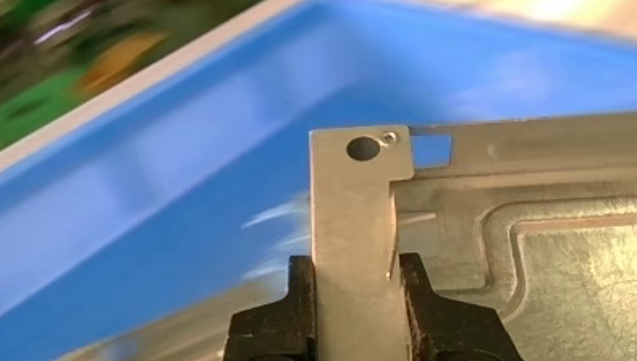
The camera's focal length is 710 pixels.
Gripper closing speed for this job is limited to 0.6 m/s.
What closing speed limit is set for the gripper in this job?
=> The gripper's closing speed is limited to 0.6 m/s.
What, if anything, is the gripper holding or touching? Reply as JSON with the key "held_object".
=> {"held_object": "flat metal strip with a round hole"}
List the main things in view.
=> Black gripper jaws, metal strip, metal panel, blue bin
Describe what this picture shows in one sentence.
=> Two black gripper jaws are on either side of a flat metal strip with a round hole, with a shaped metal panel and a blue bin behind it.
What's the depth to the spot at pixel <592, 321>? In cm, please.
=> 16.9
